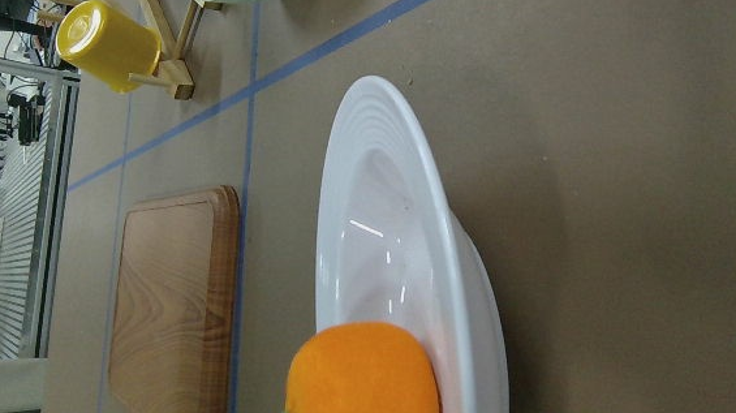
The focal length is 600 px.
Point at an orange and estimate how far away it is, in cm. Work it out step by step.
Location: (362, 392)
Edges: (285, 388), (438, 388)
Apparent size = 438 - 285 = 153 px
True size ≈ 5.6 cm
Depth = focal length × true size / apparent size = 600 × 5.6 / 153 = 22.0 cm
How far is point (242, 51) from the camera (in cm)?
51.8
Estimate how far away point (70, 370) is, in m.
0.872
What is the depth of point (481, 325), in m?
0.192
